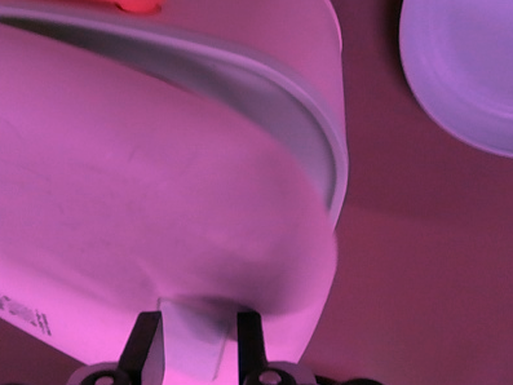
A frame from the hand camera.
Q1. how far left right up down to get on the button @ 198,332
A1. left by 0.2 centimeters, down by 0.5 centimeters

